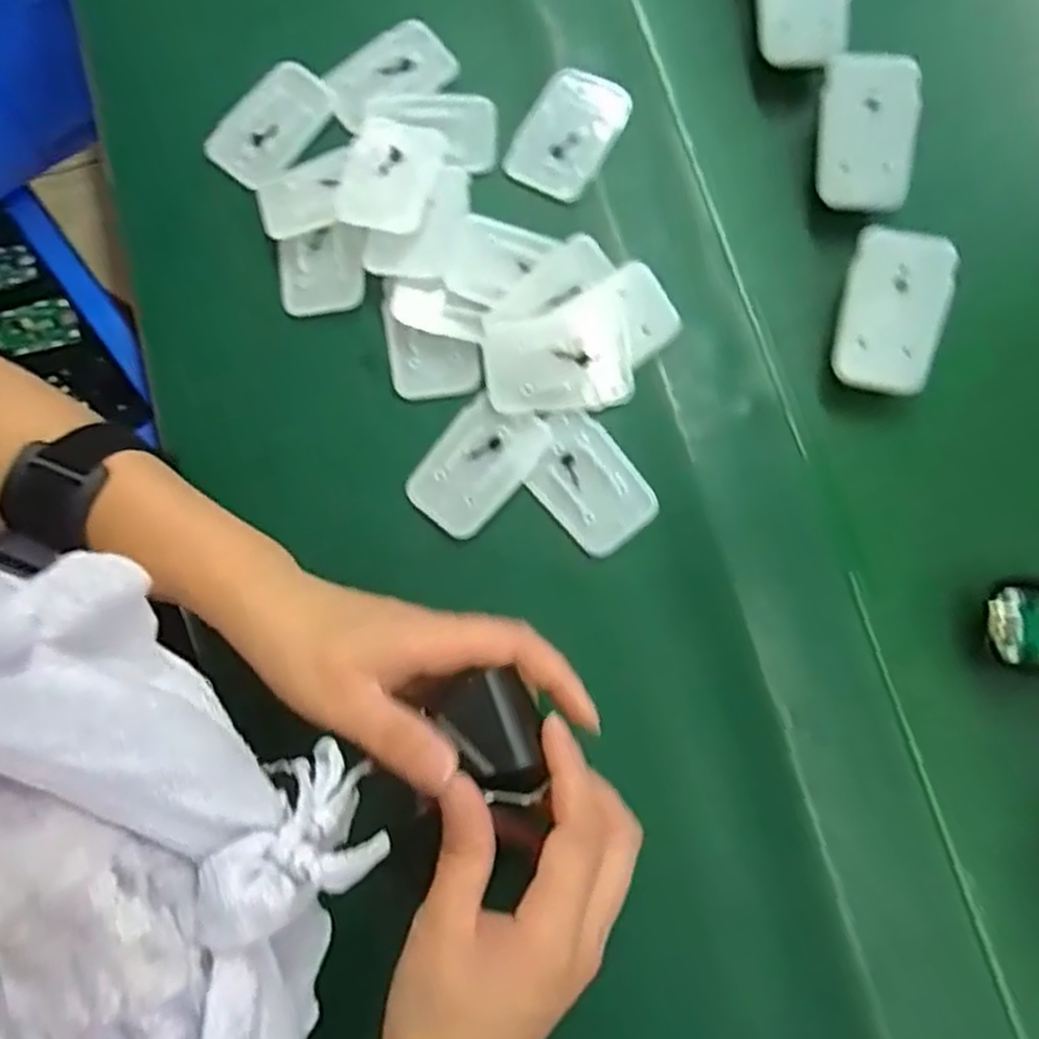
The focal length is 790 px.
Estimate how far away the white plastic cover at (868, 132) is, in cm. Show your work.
Edges: (875, 53), (862, 212)
Real size ~ 7.8 cm
Size in the image = sqrt((875 - 862)**2 + (212 - 53)**2) = 160 px
Distance from the camera = focal length * real size / size in the image = 790 * 7.8 / 160 = 38.5 cm
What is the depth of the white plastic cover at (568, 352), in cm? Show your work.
Edges: (482, 351), (631, 351)
Real size ~ 7.2 cm
Size in the image = 631 - 482 = 149 px
Distance from the camera = focal length * real size / size in the image = 790 * 7.2 / 149 = 38.2 cm
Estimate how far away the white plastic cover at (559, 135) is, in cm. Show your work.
Edges: (602, 77), (534, 190)
Real size ~ 7.0 cm
Size in the image = sqrt((602 - 534)**2 + (190 - 77)**2) = 132 px
Distance from the camera = focal length * real size / size in the image = 790 * 7.0 / 132 = 41.9 cm
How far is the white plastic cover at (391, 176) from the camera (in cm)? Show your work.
Edges: (405, 124), (374, 230)
Real size ~ 5.6 cm
Size in the image = sqrt((405 - 374)**2 + (230 - 124)**2) = 110 px
Distance from the camera = focal length * real size / size in the image = 790 * 5.6 / 110 = 40.2 cm
